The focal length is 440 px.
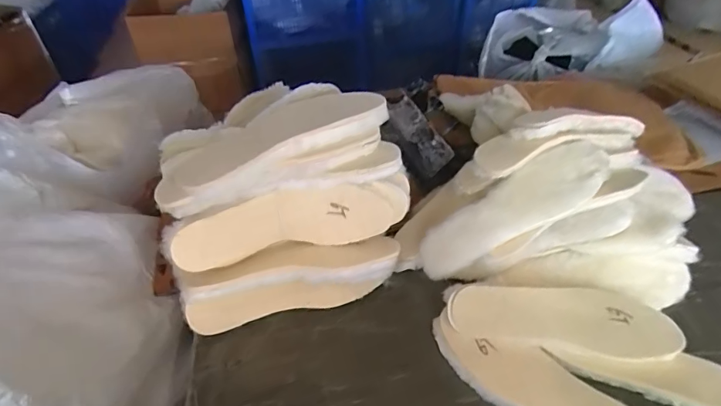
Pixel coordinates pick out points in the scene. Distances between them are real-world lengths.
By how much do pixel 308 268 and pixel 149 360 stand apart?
26.9 cm

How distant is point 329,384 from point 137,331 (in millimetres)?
284

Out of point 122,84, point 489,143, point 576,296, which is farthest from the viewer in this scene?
point 122,84

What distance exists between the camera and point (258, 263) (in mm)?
581

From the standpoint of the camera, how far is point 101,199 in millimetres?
827

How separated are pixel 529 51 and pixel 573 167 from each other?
906mm

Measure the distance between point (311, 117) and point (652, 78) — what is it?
939 mm

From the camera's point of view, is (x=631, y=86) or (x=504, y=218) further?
(x=631, y=86)

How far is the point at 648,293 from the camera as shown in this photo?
608 millimetres

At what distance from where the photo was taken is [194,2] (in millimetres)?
2436

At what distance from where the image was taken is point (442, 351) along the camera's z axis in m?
0.58

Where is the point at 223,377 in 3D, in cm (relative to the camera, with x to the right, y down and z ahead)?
(-17.2, 21.8, 55.6)

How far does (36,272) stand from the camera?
563 mm

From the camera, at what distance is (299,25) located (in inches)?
91.00

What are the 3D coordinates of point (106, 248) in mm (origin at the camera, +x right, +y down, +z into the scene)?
(-378, 69, 662)

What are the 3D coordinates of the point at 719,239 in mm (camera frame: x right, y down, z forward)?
(567, 58, 700)

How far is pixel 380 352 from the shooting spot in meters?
0.59

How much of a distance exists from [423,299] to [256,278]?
0.780ft

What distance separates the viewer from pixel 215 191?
504 millimetres

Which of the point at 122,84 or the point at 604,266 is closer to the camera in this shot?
the point at 604,266

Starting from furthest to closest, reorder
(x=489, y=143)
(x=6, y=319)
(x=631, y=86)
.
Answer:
(x=631, y=86)
(x=489, y=143)
(x=6, y=319)

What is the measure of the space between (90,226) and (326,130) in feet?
1.31

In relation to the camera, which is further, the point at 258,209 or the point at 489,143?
the point at 489,143
